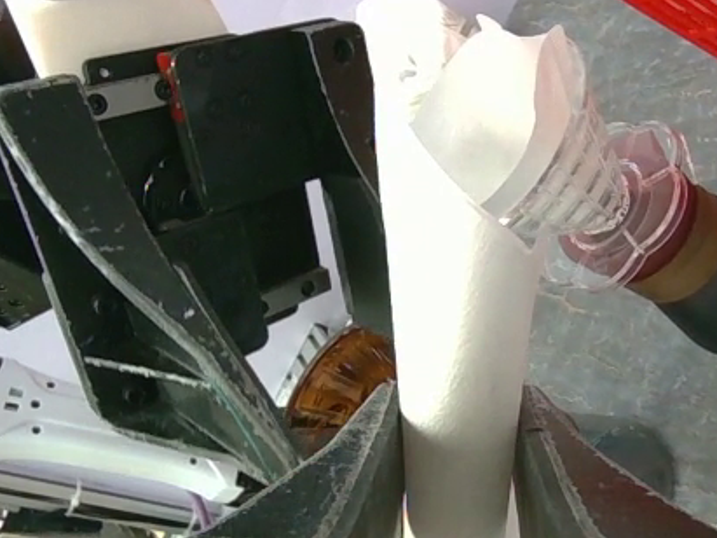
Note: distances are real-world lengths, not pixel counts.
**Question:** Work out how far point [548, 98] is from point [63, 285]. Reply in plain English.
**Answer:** About 0.188 m.

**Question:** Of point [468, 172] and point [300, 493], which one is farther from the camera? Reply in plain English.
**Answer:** Point [468, 172], by depth.

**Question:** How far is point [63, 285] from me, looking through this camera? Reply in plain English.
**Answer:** Close to 0.214 m.

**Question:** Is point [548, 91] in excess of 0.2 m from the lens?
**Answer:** yes

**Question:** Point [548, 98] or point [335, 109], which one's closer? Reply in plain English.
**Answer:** It's point [335, 109].

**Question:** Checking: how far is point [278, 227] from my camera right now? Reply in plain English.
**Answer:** Roughly 0.267 m from the viewpoint.

